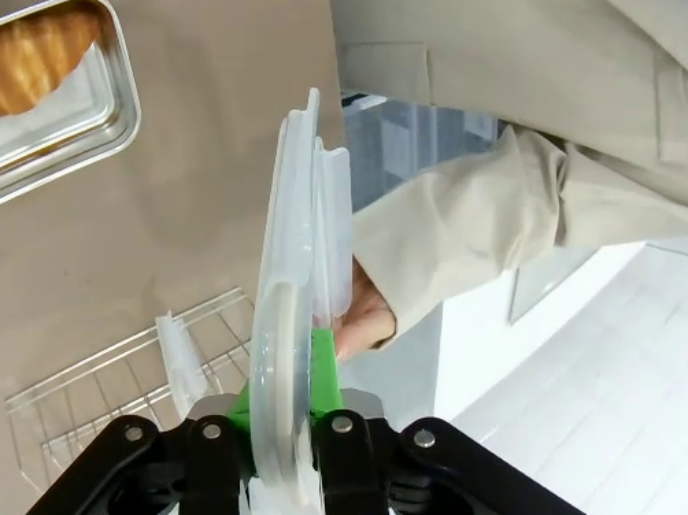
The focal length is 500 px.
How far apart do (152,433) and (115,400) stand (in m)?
0.49

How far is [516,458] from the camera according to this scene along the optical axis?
153.4cm

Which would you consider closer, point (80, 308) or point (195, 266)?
point (80, 308)

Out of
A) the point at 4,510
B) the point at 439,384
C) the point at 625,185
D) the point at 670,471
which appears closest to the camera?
the point at 625,185

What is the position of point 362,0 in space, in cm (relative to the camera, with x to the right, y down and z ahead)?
(2.2, -26.3, 46.4)

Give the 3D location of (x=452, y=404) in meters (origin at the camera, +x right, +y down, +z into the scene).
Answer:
(0.255, 0.339, 1.102)

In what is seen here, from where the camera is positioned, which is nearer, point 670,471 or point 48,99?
point 48,99

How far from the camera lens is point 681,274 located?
6.659 ft

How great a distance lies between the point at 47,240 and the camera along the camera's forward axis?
39.1 cm

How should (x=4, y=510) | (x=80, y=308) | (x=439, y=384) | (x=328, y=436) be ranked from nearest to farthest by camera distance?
(x=328, y=436)
(x=80, y=308)
(x=4, y=510)
(x=439, y=384)

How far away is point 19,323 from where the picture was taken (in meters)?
0.41

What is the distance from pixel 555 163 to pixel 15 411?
0.61m

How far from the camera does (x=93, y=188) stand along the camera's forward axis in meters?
0.40

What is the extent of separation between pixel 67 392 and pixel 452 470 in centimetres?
51.3

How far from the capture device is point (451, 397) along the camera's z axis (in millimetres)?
1072

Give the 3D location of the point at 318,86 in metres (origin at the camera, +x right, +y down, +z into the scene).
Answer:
(-0.024, -0.174, 0.487)

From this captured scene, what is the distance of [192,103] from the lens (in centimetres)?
41.6

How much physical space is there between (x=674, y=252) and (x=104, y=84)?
260.2 centimetres

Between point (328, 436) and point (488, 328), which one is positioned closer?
point (328, 436)

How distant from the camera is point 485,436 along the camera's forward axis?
161.3cm

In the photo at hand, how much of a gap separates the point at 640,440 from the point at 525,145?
5.218 feet

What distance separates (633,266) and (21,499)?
243.7 cm

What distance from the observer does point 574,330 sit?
190.1 centimetres
